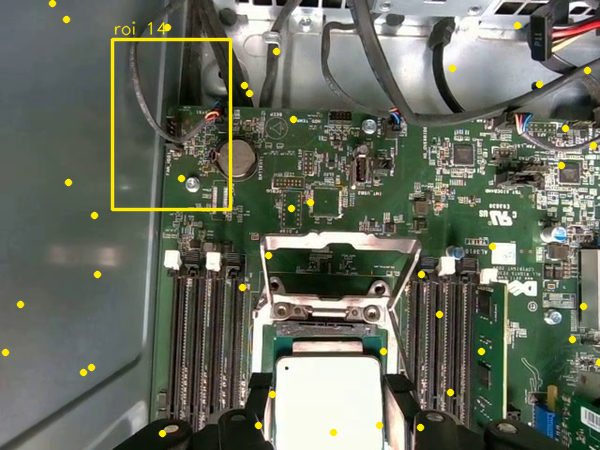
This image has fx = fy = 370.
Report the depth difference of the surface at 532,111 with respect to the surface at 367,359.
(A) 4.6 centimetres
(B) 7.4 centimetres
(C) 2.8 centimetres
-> B
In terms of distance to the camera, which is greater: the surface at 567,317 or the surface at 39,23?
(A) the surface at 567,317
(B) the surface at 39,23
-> A
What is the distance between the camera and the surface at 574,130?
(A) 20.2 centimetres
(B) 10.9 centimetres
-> A
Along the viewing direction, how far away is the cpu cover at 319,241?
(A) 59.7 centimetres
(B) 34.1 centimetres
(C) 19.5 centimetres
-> C
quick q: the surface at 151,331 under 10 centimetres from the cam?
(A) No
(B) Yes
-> A
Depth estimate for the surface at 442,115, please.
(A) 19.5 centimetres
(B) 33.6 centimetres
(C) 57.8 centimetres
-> A
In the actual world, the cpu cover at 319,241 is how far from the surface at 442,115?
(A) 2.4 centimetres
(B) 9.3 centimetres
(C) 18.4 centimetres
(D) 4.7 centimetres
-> B
